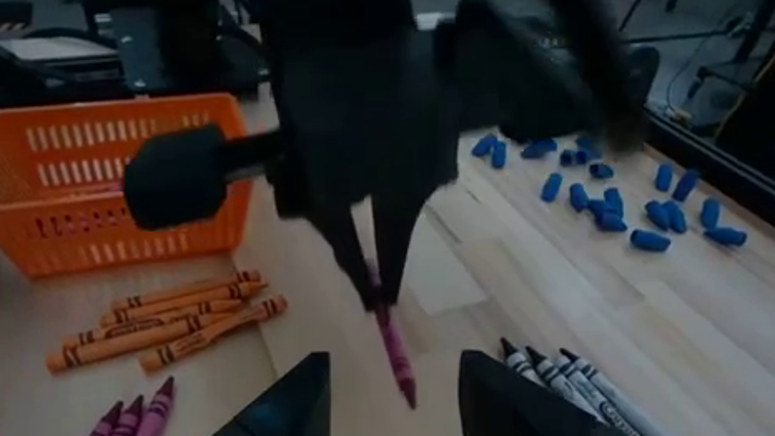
- With a forward move of 20 cm, do the fingertips end up beyond where they'd be level with the grey crayon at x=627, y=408?
a: Yes
b: No
- a
- In image coordinates, must the grey crayon move up or down to reach the orange basket at x=83, y=133?
a: down
b: up
- b
- For the grey crayon, the stationary target, which direction must the orange basket at x=83, y=133 be moved horizontally in the image?
a: left
b: right
- b
